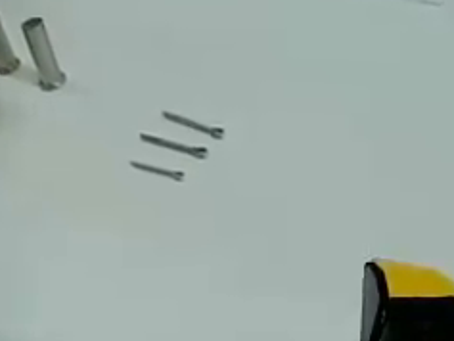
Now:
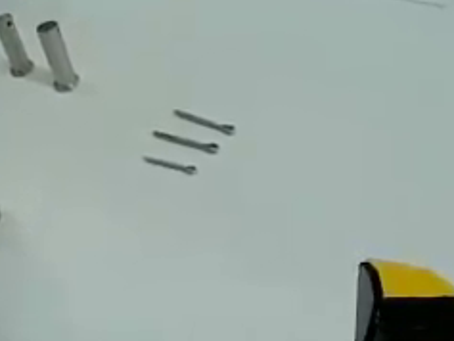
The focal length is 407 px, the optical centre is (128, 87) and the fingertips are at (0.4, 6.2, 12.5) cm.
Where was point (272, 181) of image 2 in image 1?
[264, 186]
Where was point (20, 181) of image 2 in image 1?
[8, 184]
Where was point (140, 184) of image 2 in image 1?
[128, 189]
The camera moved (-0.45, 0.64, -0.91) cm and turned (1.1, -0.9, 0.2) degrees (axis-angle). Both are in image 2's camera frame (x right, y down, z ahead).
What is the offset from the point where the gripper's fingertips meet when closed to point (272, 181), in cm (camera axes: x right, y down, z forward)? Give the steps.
In image 1: (264, 186)
Lens distortion: too large to triangulate
Depth ≈ 25.1 cm
Right of the camera ≈ 9.5 cm
Down from the camera ≈ 6.2 cm
From the fingertips = (right, down, depth) - fingertips = (9.5, 6.2, 25.1) - (0.4, 6.2, 12.5) = (9.1, 0.0, 12.6) cm
If I closed now, would that point be between the fingertips? no
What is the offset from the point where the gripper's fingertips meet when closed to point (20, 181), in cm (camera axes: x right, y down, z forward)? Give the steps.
In image 1: (8, 184)
Lens distortion: too large to triangulate
Depth ≈ 29.6 cm
Right of the camera ≈ -8.2 cm
Down from the camera ≈ 7.1 cm
From the fingertips = (right, down, depth) - fingertips = (-8.2, 7.1, 29.6) - (0.4, 6.2, 12.5) = (-8.6, 0.9, 17.1) cm
If I closed now, would that point be between the fingertips? no
